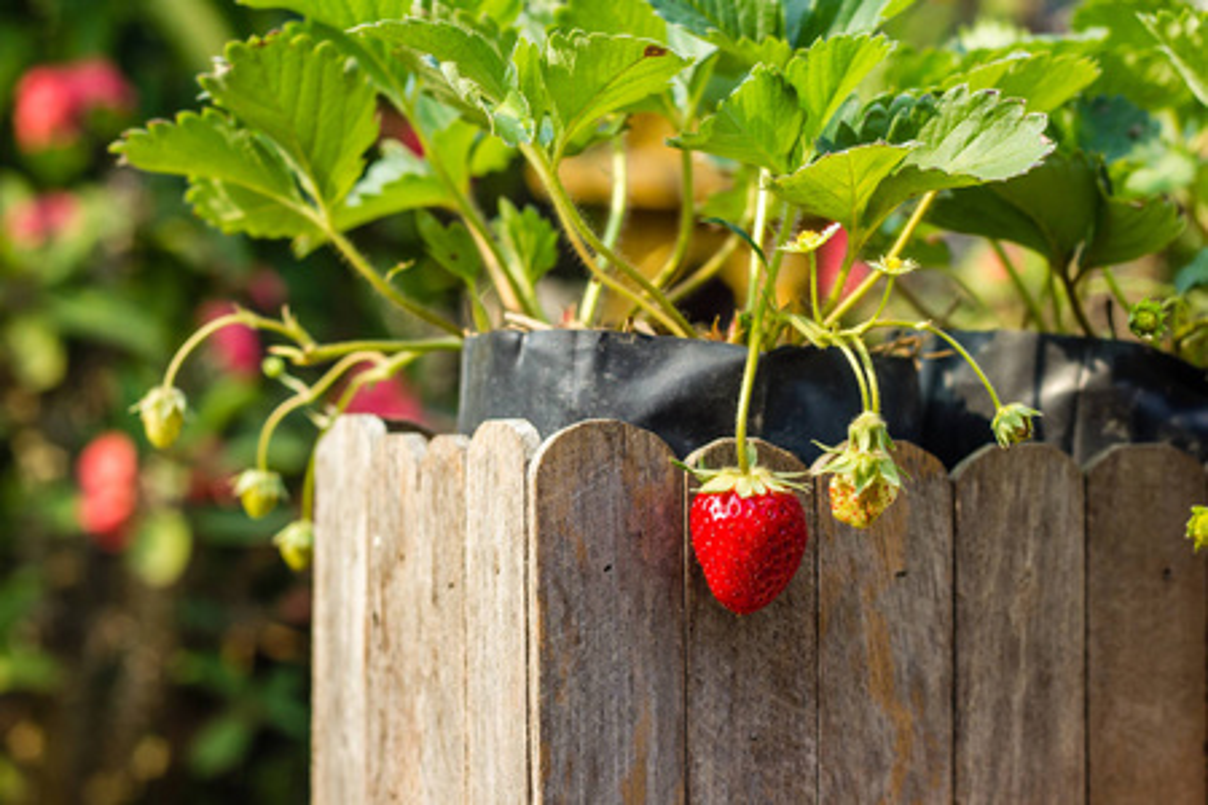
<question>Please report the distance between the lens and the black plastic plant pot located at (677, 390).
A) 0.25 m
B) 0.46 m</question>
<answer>B)</answer>
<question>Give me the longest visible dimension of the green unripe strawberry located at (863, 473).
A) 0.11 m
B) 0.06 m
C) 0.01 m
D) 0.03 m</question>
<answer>D)</answer>
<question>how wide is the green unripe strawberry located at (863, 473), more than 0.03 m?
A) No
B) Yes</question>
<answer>A)</answer>
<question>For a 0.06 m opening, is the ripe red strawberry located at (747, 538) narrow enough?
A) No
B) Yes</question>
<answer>B)</answer>
